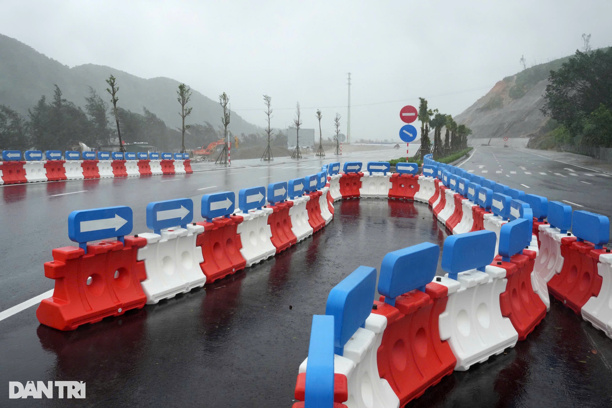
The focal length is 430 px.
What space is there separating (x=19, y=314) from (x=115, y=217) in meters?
1.68

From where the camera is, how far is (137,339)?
4.76 metres

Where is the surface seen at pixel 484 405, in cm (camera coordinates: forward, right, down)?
(365, 150, 170)

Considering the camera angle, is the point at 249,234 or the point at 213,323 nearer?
the point at 213,323

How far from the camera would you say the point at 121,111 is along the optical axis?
2498 inches

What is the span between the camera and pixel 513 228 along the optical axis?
4879 millimetres

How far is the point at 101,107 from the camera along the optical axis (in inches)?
2307

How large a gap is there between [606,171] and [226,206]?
38838mm

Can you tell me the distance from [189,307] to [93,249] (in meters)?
1.40

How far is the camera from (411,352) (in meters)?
3.77

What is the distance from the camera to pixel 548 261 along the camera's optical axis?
680 centimetres

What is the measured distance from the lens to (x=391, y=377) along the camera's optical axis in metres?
3.44

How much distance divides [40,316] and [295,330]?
9.86ft

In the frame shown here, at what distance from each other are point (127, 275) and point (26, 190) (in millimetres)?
15135

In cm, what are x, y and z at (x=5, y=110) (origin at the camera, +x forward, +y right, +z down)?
(4603, -3202, -995)

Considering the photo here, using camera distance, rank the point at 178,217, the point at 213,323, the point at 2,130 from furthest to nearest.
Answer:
the point at 2,130 → the point at 178,217 → the point at 213,323

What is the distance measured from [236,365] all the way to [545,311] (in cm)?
402

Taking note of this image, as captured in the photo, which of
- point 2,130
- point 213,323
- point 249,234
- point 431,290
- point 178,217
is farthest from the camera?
point 2,130

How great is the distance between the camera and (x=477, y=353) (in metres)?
4.30

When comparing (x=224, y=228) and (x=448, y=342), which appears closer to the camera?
(x=448, y=342)

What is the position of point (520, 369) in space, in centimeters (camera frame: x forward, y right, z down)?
(428, 212, 164)

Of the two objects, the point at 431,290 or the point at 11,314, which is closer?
the point at 431,290

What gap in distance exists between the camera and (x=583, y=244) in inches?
233
